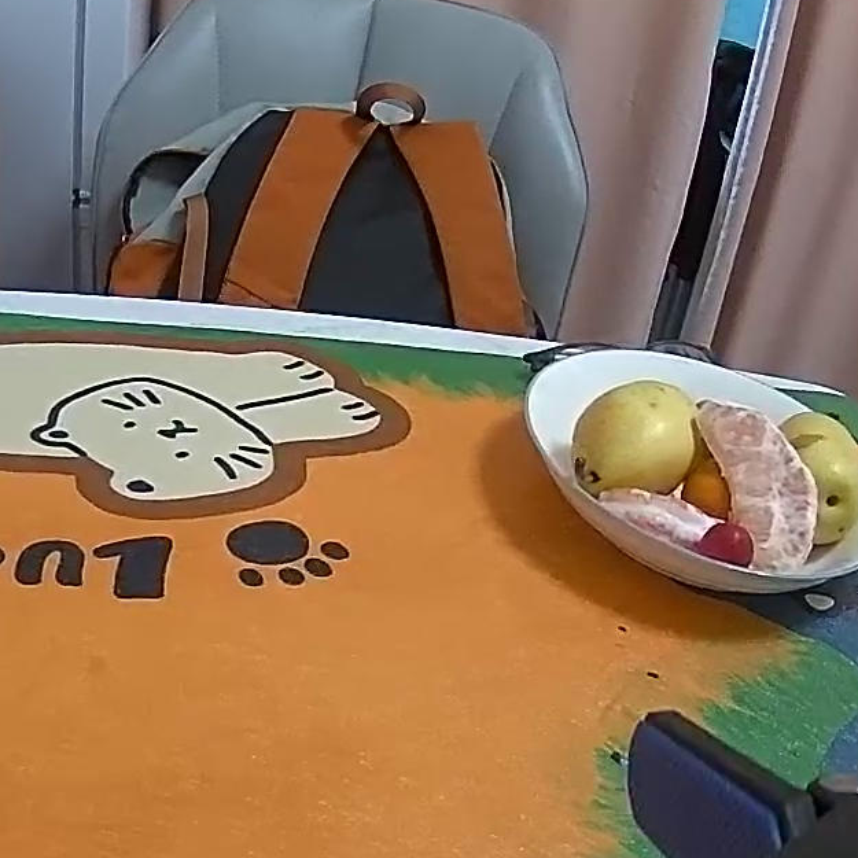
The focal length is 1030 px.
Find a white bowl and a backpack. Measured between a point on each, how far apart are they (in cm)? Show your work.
White bowl: pixel (715, 575), depth ≈ 43.3 cm
Backpack: pixel (372, 209), depth ≈ 87.2 cm
Offset in the image plane ≈ 30.6 cm
Depth offset = 87.2 − 43.3 = 43.9 cm
Total distance = √(offset in the image plane² + depth offset²) = √(30.6² + 43.9²) = 53.5 cm
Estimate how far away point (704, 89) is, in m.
1.583
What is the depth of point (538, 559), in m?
0.476
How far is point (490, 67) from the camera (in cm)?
93.1
